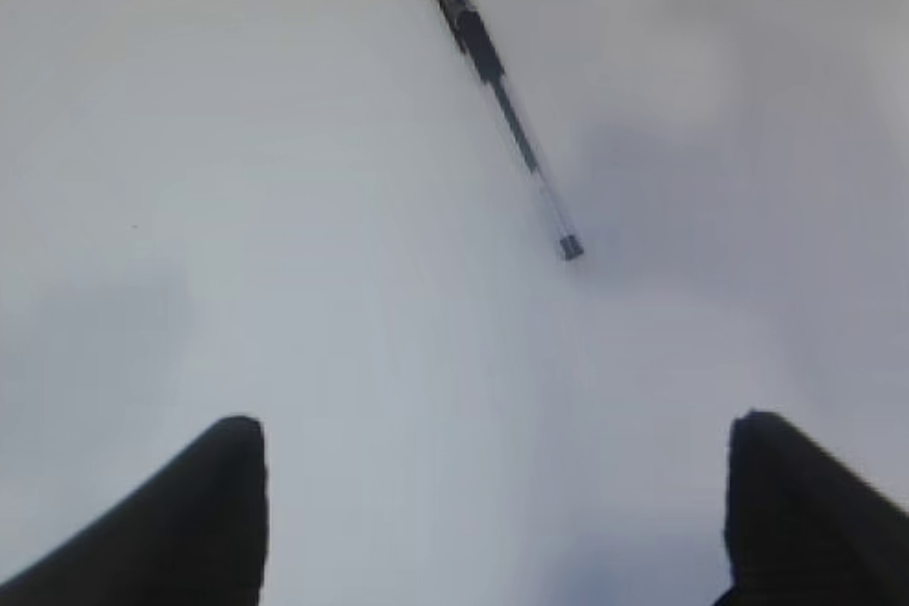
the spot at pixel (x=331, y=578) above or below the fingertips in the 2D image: Below.
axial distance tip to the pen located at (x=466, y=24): 28.9cm.
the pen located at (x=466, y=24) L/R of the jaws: Left.
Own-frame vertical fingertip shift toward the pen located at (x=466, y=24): Up.
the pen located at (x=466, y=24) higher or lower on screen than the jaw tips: Higher.
